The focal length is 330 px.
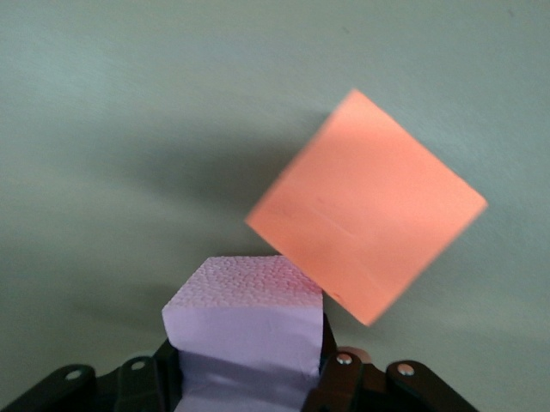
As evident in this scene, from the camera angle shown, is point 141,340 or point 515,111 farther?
point 141,340

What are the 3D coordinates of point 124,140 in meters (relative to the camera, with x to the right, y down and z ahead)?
(-0.087, -0.038, 0.188)

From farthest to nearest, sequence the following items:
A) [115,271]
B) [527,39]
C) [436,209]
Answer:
[115,271] → [527,39] → [436,209]

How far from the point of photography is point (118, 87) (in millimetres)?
185

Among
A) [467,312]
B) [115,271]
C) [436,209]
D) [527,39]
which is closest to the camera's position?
[436,209]

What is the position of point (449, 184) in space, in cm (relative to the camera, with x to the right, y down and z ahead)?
(5.5, -0.7, 10.5)

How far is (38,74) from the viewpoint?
191 mm

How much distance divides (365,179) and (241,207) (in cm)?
8.8

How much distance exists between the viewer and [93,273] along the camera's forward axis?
0.203 metres

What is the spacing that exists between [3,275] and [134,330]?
3.75 inches

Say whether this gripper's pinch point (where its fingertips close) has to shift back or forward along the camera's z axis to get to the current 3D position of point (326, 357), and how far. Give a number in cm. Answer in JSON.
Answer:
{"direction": "back", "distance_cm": 4.5}

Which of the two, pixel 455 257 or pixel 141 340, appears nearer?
pixel 455 257

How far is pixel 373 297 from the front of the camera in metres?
0.112

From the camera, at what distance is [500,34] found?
15.2 cm

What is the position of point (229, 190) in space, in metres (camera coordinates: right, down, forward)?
(-0.026, -0.009, 0.182)

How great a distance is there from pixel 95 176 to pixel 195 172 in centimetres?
6.2

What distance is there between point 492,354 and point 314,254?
13.1cm

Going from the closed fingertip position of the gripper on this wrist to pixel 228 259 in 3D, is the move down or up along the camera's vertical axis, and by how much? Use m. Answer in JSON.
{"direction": "up", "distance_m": 0.034}

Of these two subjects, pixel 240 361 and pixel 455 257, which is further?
pixel 455 257

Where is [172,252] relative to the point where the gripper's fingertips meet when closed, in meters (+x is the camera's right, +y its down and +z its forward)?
(-0.050, -0.033, 0.029)

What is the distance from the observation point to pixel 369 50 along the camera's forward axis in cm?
16.2

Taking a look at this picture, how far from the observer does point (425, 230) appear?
0.107m

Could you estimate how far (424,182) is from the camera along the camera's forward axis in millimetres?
107

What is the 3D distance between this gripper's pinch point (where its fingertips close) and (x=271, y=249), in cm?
4.2

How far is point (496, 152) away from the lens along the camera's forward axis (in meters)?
0.159

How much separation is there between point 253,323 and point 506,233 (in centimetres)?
13.4

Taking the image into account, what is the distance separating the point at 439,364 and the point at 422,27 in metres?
0.173
